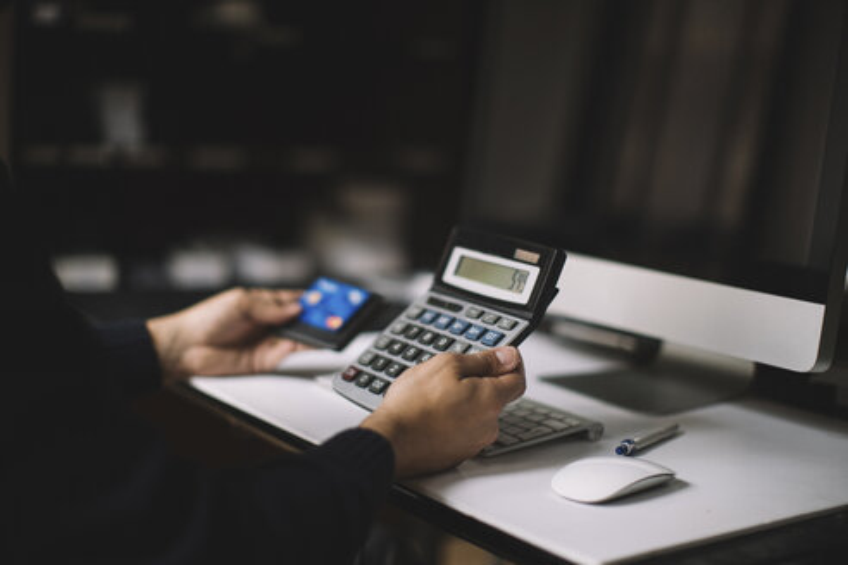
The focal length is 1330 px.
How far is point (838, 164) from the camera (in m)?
1.138
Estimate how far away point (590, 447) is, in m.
1.147
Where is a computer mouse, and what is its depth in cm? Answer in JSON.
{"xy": [607, 478], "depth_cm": 103.6}
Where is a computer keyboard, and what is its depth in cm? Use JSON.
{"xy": [536, 426], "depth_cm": 114.4}
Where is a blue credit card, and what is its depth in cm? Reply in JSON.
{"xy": [331, 304], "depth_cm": 129.1}
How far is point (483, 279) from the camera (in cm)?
120.5
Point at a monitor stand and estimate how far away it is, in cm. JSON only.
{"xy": [659, 378], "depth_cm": 136.9}
